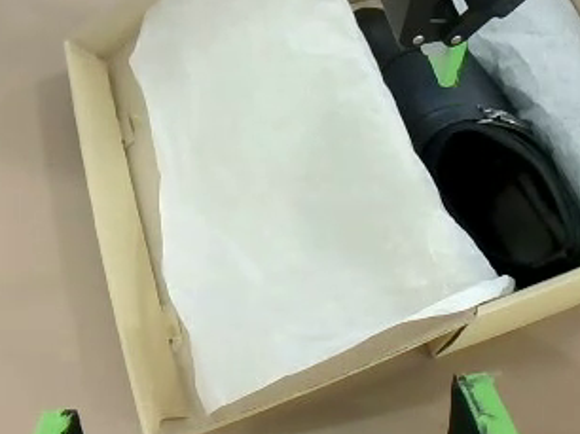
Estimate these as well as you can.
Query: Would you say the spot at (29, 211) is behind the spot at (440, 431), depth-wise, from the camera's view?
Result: yes
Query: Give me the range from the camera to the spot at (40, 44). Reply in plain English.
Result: Roughly 607 mm.
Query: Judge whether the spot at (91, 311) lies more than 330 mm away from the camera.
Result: yes
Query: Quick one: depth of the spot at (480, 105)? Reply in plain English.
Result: 436 mm from the camera.
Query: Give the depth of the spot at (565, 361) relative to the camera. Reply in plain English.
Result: Around 451 mm.
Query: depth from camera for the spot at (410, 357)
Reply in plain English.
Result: Close to 458 mm.
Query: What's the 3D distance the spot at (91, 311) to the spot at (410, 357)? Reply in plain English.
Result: About 234 mm apart.
